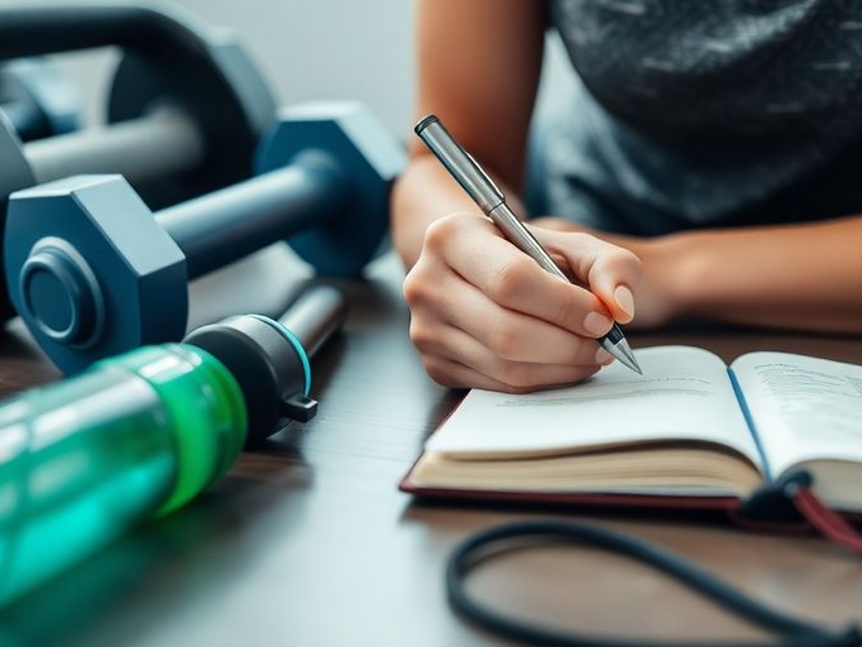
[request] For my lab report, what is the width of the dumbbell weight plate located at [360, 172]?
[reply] Approximately 10.1 cm
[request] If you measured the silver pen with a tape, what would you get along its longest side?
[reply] Approximately 14.3 cm
